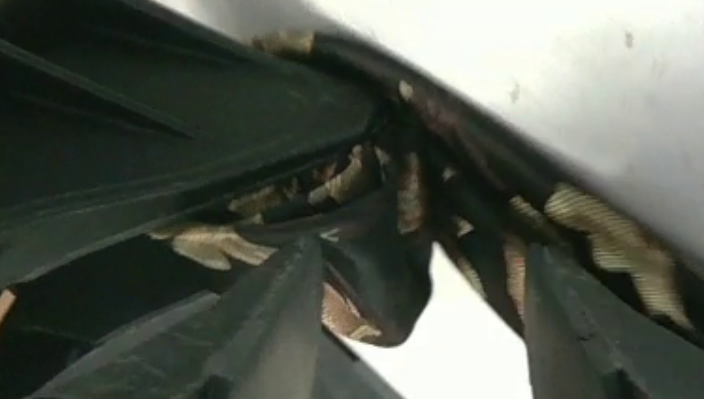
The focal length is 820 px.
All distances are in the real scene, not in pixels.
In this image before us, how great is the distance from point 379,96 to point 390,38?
0.01 meters

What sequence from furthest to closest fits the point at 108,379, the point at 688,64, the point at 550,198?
the point at 550,198 > the point at 688,64 > the point at 108,379

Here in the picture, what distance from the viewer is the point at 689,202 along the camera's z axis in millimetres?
130

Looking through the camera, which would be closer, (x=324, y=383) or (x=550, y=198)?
(x=550, y=198)

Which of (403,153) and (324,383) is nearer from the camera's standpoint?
(403,153)

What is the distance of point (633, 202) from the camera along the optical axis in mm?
141

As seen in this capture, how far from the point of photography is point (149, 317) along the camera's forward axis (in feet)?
0.66

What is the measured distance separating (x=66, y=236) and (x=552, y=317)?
9.3cm

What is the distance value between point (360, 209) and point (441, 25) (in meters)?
0.05

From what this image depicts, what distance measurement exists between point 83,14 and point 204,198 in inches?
2.07

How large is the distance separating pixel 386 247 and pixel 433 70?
0.05 m

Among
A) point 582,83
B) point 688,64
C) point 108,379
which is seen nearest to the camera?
point 108,379

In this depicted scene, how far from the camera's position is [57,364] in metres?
0.20

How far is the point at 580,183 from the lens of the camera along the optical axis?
15.0 cm

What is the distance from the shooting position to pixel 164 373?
87mm

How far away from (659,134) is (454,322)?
0.13m

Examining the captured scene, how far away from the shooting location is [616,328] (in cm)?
9.7

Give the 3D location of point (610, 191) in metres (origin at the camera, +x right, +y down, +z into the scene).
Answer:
(0.047, -0.002, 0.144)

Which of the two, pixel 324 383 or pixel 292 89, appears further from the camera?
pixel 324 383

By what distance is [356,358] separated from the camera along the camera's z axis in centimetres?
37.8

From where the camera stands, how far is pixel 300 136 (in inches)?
6.67

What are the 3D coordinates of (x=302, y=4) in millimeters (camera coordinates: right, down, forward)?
(-11, -44, 186)

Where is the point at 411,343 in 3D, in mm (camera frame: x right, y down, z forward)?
(22, 51, 293)
